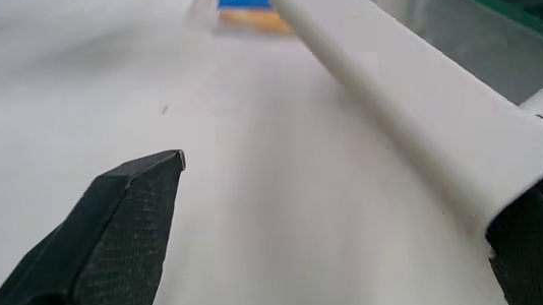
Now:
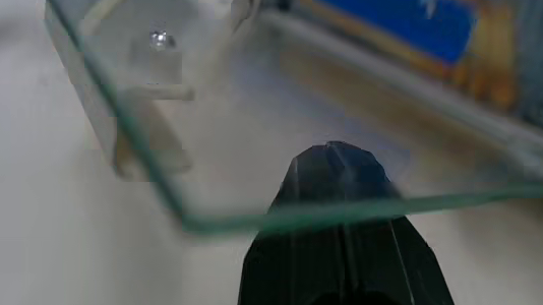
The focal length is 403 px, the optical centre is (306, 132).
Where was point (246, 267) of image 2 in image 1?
on the gripper
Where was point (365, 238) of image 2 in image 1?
on the gripper
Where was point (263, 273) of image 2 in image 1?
on the gripper
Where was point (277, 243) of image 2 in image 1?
on the gripper
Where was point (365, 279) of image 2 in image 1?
on the gripper
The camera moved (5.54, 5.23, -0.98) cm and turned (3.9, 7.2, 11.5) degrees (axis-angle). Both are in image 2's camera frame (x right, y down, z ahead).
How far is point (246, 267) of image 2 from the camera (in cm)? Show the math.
Same point in image 1: it moves with the camera, so can't triangulate
Depth ≈ 6.0 cm
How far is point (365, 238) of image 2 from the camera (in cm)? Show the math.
Same point in image 1: it moves with the camera, so can't triangulate
Depth ≈ 6.5 cm
